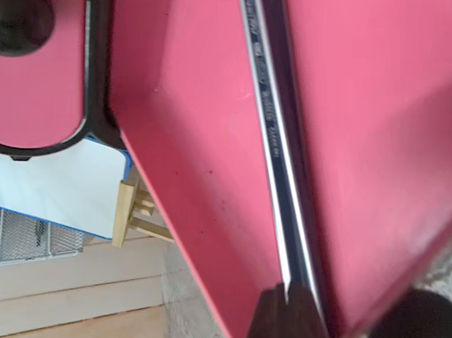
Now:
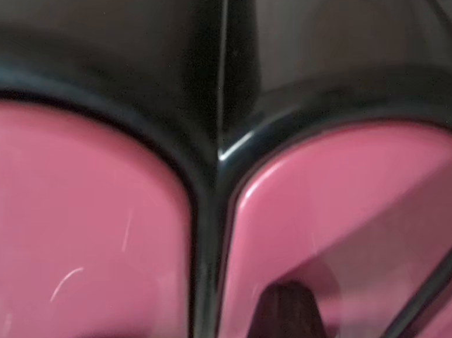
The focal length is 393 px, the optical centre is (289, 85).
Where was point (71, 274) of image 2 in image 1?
out of view
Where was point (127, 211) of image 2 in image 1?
out of view
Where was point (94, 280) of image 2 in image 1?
out of view
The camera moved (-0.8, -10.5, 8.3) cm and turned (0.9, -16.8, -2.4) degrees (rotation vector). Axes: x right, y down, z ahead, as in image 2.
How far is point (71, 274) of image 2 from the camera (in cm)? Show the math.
In image 1: out of view, so can't triangulate
Depth by eye ≈ 7.9 cm
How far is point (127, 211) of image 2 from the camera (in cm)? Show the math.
In image 1: out of view, so can't triangulate
Depth by eye ≈ 6.8 cm
